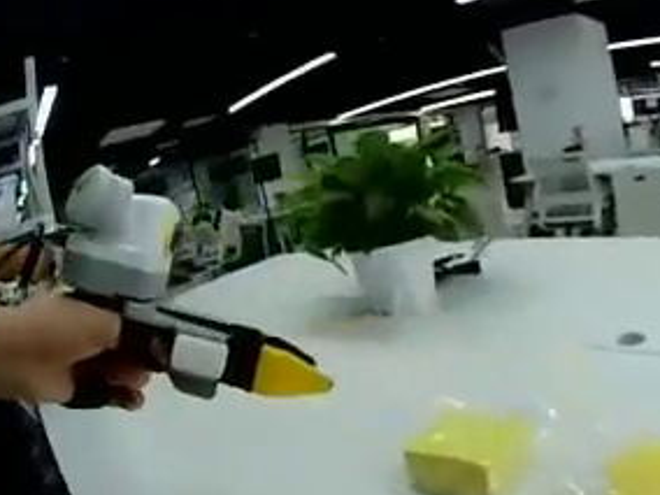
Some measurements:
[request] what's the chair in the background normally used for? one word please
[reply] sitting
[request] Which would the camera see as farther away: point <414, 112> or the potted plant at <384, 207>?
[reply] point <414, 112>
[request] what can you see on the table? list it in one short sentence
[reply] there's a leafy plant in a pot, a small dark object behind it, and a couple of blocky things with clear plastic around them.
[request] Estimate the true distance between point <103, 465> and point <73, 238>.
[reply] 46.8 cm
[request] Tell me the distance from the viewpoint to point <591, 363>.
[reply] 50.3 cm
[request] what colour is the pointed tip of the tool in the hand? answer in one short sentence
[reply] the pointed tip is yellow.
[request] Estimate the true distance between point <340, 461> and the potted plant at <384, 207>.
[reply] 45.3 cm
